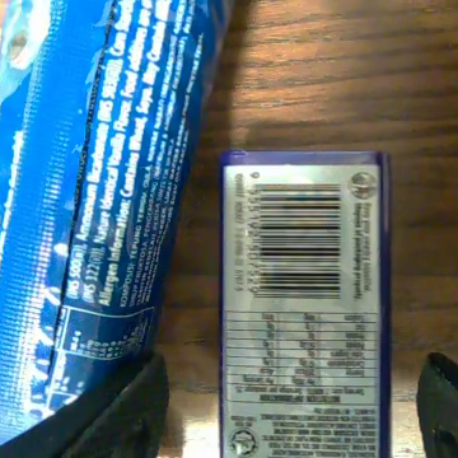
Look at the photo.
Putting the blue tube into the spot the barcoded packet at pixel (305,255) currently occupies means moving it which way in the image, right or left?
right

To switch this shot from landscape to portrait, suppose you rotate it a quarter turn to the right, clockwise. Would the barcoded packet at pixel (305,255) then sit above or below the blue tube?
below

